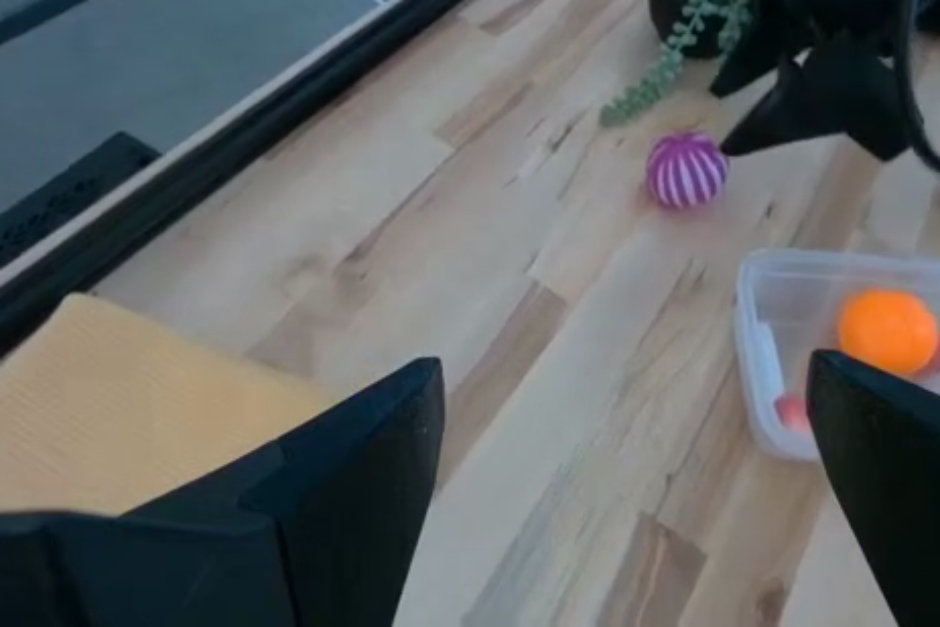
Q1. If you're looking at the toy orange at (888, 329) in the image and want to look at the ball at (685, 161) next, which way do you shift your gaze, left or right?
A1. Left.

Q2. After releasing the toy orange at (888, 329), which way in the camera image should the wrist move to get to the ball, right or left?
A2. Left.

